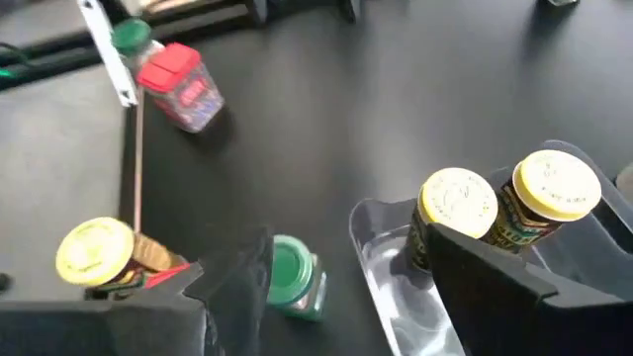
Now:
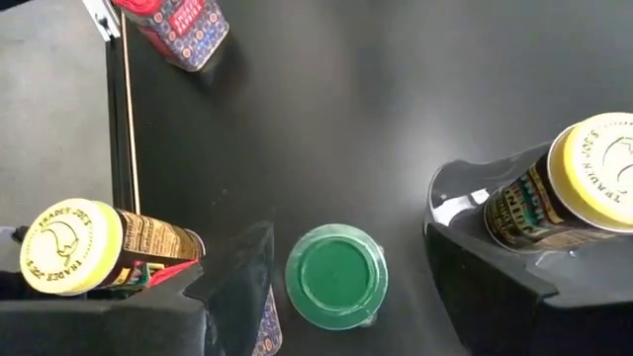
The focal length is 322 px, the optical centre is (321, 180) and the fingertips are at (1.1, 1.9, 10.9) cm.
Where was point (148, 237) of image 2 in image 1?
[149, 252]
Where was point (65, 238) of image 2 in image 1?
[92, 244]
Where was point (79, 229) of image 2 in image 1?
[103, 239]
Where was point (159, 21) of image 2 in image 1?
[172, 96]
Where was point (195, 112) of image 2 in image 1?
[191, 162]
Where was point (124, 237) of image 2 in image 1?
[134, 247]
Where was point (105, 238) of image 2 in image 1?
[122, 245]
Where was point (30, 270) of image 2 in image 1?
[64, 266]
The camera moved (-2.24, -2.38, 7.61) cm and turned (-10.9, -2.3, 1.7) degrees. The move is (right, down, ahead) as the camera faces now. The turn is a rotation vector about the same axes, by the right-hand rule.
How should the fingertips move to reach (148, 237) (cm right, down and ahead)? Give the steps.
Same point in image 1: (149, 252)
Lens distortion: small
Without the rotation = (149, 252) rotated by (10.9, 2.3, -1.7) degrees = (170, 193)
Parallax in y = 193 - 237 = -44 px
Pixels from centre = 193 - 180 = 13 px
Depth = (focal length * move down - pixels from centre * move ahead) / parallax = (322 * (-2.38) - 13 * 7.61) / (-44) = (-766.36 - 98.93) / (-44) = -865.29 / (-44) = 19.7 cm
Right of the camera ≈ -10.7 cm
Down from the camera ≈ 3.6 cm
From the fingertips = (right, down, depth) - fingertips = (-10.7, 3.6, 19.7) - (1.1, 1.9, 10.9) = (-11.8, 1.7, 8.8) cm
If I closed now, would that point be between the fingertips? no
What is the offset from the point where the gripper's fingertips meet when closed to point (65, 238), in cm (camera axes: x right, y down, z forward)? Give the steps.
Same point in image 1: (92, 244)
Lens distortion: small
Without the rotation = (92, 244) rotated by (10.9, 2.3, -1.7) degrees = (116, 187)
Parallax in x = 116 - 65 = 51 px
Pixels from centre = 116 - 321 = -205 px
Depth = (focal length * move right - pixels from centre * move ahead) / parallax = (322 * (-2.24) - (-205) * 7.61) / 51 = (-721.28 - (-1560.05)) / 51 = 838.77 / 51 = 16.4 cm
Right of the camera ≈ -13.2 cm
Down from the camera ≈ 3.0 cm
From the fingertips = (right, down, depth) - fingertips = (-13.2, 3.0, 16.4) - (1.1, 1.9, 10.9) = (-14.3, 1.1, 5.5) cm
If I closed now, would that point be between the fingertips? no
